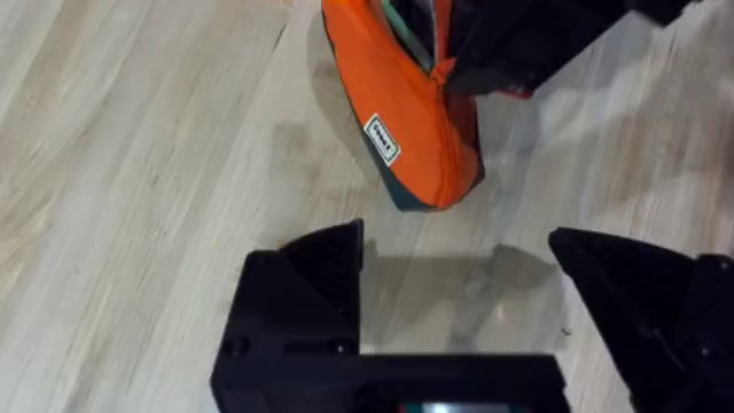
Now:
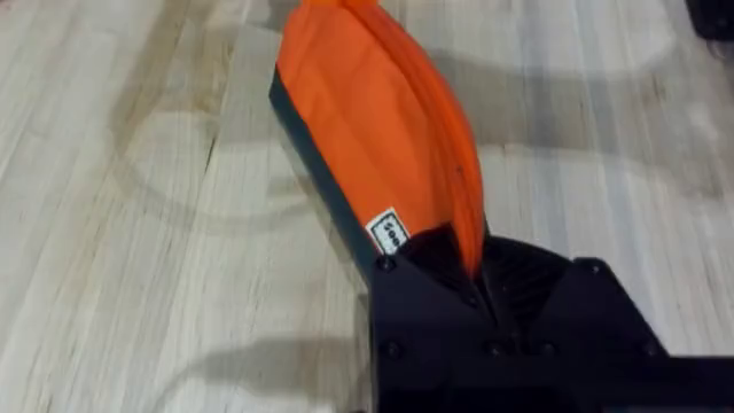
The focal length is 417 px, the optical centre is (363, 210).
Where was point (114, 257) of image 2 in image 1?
[203, 98]
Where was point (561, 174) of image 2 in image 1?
[547, 108]
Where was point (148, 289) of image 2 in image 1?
[221, 124]
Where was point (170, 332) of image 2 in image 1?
[230, 155]
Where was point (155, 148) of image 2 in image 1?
[242, 25]
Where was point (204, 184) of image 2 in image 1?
[271, 59]
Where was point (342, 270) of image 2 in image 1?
[352, 142]
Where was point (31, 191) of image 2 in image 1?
[157, 40]
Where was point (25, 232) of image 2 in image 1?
[151, 69]
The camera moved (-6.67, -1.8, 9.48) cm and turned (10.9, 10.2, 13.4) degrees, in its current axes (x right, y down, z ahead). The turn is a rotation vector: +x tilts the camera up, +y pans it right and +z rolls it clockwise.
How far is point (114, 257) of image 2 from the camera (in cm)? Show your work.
In image 1: (203, 98)
Lens distortion: small
Without the rotation = (203, 98) rotated by (-10.9, -10.2, -13.4) degrees = (102, 224)
Parallax in y = 224 - 257 = -33 px
Pixels from centre = 224 - 210 = 14 px
Depth = (focal length × move down - pixels from centre × move ahead) / parallax = (417 × (-1.8) - 14 × 9.48) / (-33) = (-750.6 - 132.72) / (-33) = -883.32 / (-33) = 26.8 cm
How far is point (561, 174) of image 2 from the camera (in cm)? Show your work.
In image 1: (547, 108)
Lens distortion: small
Without the rotation = (547, 108) rotated by (-10.9, -10.2, -13.4) degrees = (443, 164)
Parallax in x = 443 - 561 = -118 px
Pixels from centre = 443 - 363 = 80 px
Depth = (focal length × move right - pixels from centre × move ahead) / parallax = (417 × (-6.67) - 80 × 9.48) / (-118) = (-2781.39 - 758.4) / (-118) = -3539.79 / (-118) = 30.0 cm
